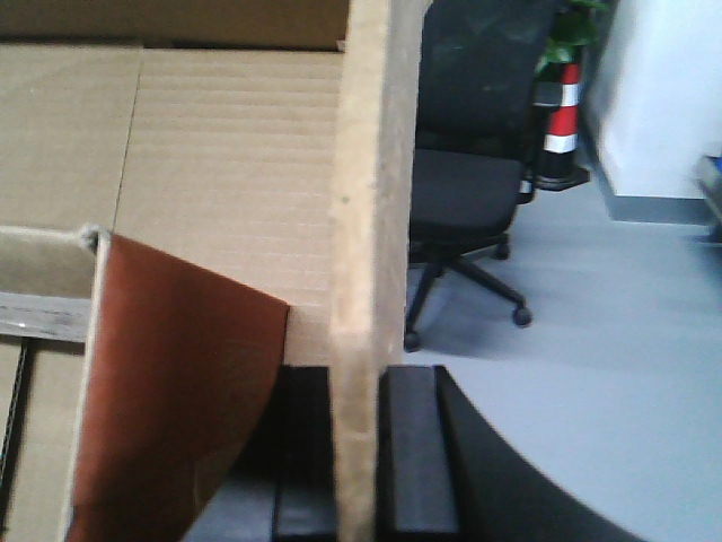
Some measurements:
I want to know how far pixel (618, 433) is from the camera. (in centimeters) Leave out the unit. 118.1
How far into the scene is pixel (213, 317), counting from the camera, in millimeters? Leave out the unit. 182
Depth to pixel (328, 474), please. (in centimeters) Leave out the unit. 8.2
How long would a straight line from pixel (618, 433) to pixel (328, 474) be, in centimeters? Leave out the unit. 127.5
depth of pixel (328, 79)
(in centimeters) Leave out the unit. 30.5
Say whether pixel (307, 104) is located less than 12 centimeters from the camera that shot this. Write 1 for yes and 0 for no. 0
